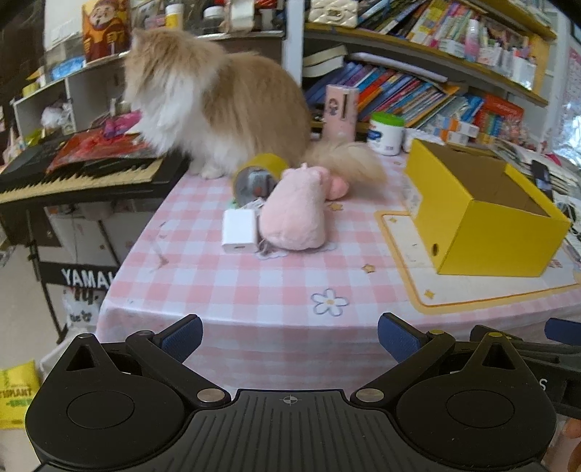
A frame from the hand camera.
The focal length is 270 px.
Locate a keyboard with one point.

x=83, y=174

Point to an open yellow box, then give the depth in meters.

x=483, y=214, 0.26 m

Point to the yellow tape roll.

x=258, y=178

